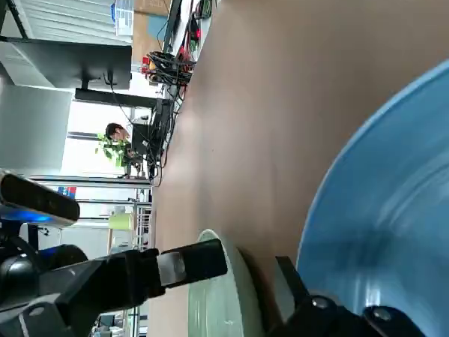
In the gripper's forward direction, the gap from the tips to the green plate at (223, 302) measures 0.152 metres.
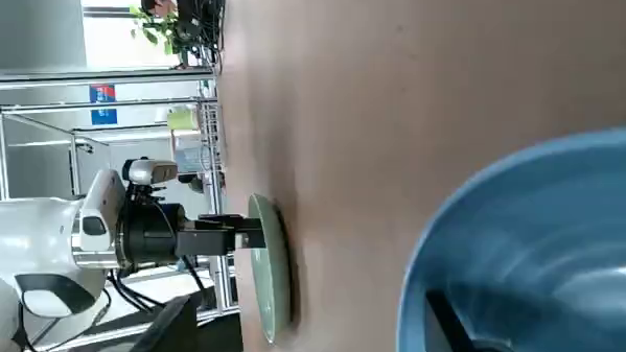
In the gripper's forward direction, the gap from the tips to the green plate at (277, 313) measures 0.306 metres.
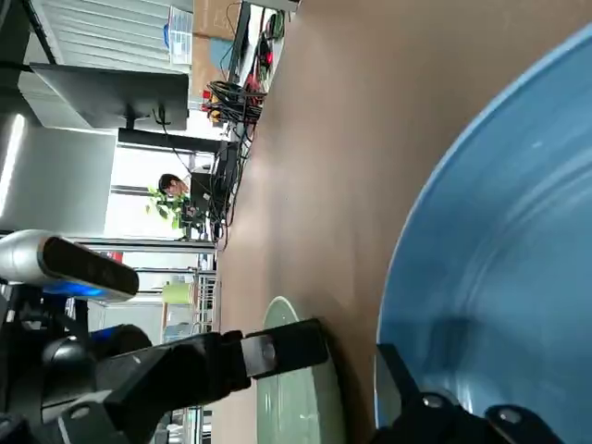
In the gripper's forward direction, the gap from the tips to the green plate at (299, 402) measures 0.146 metres.
